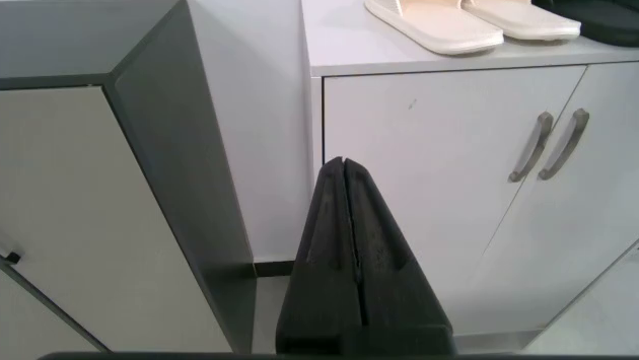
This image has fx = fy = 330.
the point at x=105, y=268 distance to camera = 17.8 in
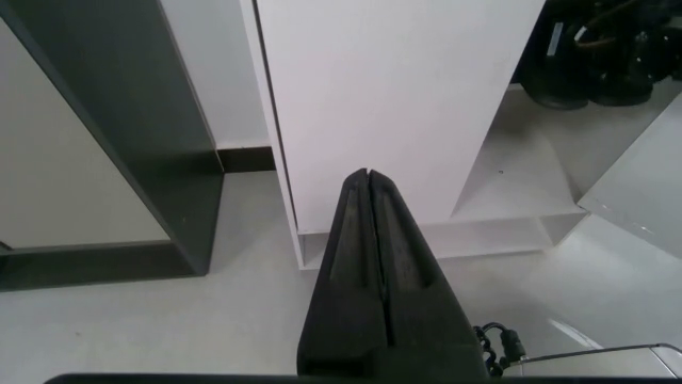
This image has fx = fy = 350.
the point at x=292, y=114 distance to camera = 14.0 in
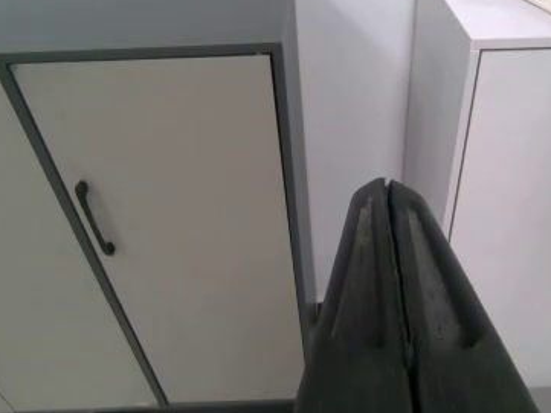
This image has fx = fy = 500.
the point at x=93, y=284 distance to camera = 25.5 in
